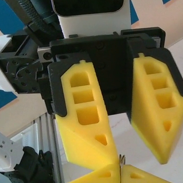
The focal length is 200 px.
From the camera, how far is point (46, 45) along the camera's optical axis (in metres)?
0.22

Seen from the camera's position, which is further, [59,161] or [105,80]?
[59,161]

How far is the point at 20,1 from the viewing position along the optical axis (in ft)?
0.63

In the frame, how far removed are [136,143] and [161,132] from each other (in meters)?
0.46

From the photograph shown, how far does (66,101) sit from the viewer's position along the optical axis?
10.8 centimetres

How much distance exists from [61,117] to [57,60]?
0.05m

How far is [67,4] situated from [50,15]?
2.63 inches

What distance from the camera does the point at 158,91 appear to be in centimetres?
11.0

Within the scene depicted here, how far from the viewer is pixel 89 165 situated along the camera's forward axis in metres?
0.10

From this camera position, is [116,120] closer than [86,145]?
No

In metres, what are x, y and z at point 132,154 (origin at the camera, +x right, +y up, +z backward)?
(0.109, -0.166, -0.518)

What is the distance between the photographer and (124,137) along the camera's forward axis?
569 millimetres

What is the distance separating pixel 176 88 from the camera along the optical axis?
110mm

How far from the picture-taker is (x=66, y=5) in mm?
131

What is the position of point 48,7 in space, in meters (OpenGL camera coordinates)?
(-0.036, 0.073, -0.186)

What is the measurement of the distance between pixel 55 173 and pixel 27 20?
513 millimetres

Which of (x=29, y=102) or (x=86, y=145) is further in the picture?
(x=29, y=102)

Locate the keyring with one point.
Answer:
(120, 159)
